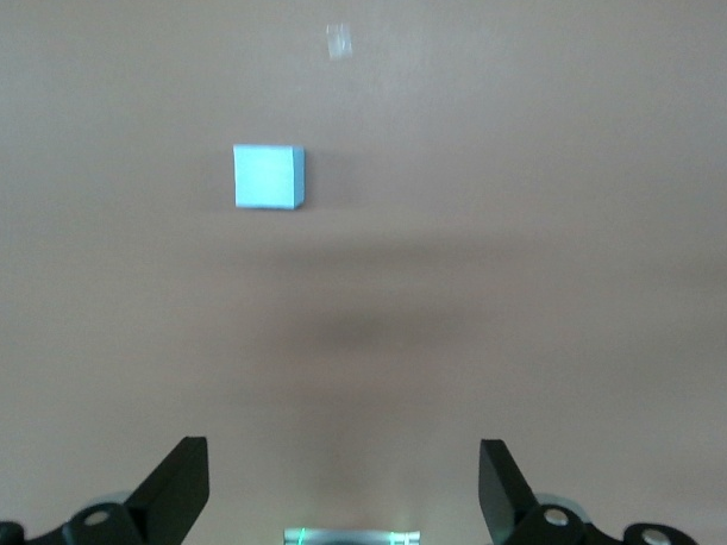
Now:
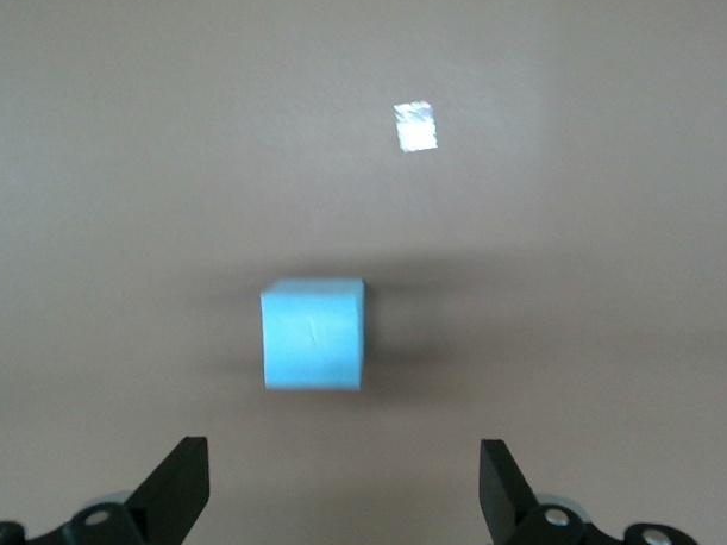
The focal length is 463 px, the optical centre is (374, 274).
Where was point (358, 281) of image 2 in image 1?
[300, 146]
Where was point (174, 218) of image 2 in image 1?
[178, 100]
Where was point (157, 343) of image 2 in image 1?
[166, 189]
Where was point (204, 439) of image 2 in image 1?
on the gripper
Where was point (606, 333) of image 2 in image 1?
[466, 190]
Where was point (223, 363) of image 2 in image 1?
[211, 204]
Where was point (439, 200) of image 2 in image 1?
[355, 94]
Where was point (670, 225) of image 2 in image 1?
[508, 116]
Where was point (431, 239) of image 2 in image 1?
[349, 121]
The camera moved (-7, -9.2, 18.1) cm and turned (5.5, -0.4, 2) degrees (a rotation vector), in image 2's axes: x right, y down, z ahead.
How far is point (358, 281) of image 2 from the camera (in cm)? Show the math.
Same point in image 1: (300, 146)
Lens distortion: small
With the camera's turn undone = (300, 146) rotated by (-5.5, 0.4, -2) degrees = (301, 195)
Disparity in y = 195 - 281 = -86 px
Pixels from centre = 195 - 274 = -79 px
Depth = (focal length * move down - pixels from centre * move ahead) / disparity = (463 * (-9.2) - (-79) * 18.1) / (-86) = (-4259.6 - (-1429.9)) / (-86) = -2829.7 / (-86) = 32.9 cm
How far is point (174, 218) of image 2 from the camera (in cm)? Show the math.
Same point in image 1: (178, 100)
Lens distortion: small
With the camera's turn undone = (178, 100) rotated by (-5.5, 0.4, -2) degrees = (183, 156)
Disparity in y = 156 - 218 = -62 px
Pixels from centre = 156 - 274 = -118 px
Depth = (focal length * move down - pixels from centre * move ahead) / disparity = (463 * (-9.2) - (-118) * 18.1) / (-62) = (-4259.6 - (-2135.8)) / (-62) = -2123.8 / (-62) = 34.3 cm
